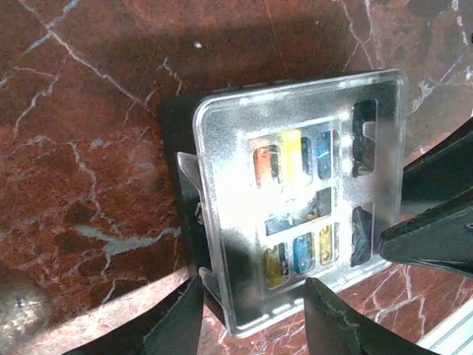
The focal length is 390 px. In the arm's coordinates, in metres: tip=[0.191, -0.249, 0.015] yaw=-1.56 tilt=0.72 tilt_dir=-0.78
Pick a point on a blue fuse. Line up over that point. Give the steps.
Blue fuse: pixel (303, 244)
Where the gripper would land: (238, 281)
Gap right in the image ≈ 0.019 m
Gap up in the image ≈ 0.017 m
Image right, in the arm's axes = (cos(yaw), sin(yaw)) = (cos(-1.56), sin(-1.56)) = (0.011, -1.000)
Image up, in the arm's axes = (-sin(yaw), cos(yaw)) = (1.000, 0.011)
Move = gap right × image right + gap up × image up = 0.019 × (0.011, -1.000) + 0.017 × (1.000, 0.011) = (0.017, -0.019) m
New position = tip + move = (0.191, -0.249) + (0.017, -0.019) = (0.208, -0.268) m
Length of the move = √(0.017² + (-0.019)²) = 0.025 m
Already lined up (within 0.02 m)? 0.025 ≥ 0.02, so no
